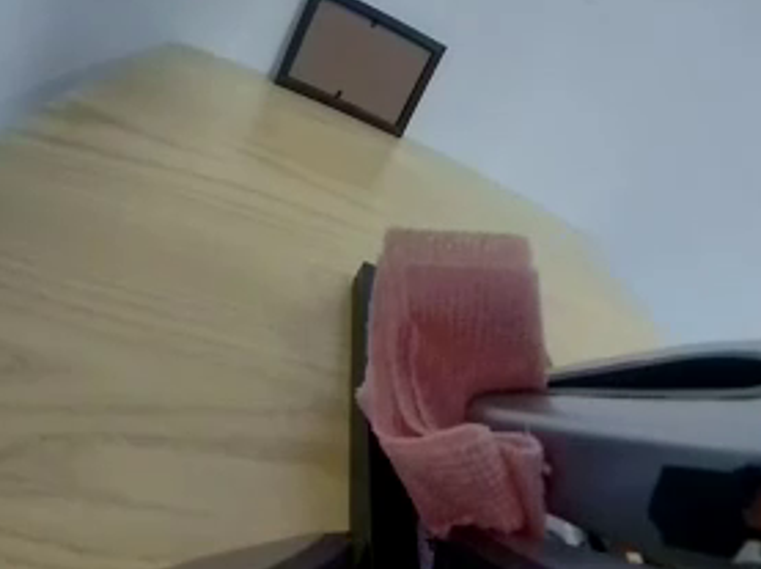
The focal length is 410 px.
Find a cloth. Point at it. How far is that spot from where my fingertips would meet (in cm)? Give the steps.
Where the fingertips would meet: pixel (422, 512), depth: about 11.0 cm
Cloth: pixel (454, 361), depth: about 11.3 cm
Ahead = object depth - fingertip depth = 11.3 - 11.0 = 0.3 cm
Right of the fingertips: about 0.9 cm
Down from the fingertips: about -4.3 cm
Total distance = sqrt(ahead^2 + right^2 + down^2) = sqrt(0.3^2 + 0.9^2 + (-4.3)^2) = 4.4 cm
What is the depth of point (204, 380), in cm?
12.7
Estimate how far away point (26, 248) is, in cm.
12.2
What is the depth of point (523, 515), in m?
0.092
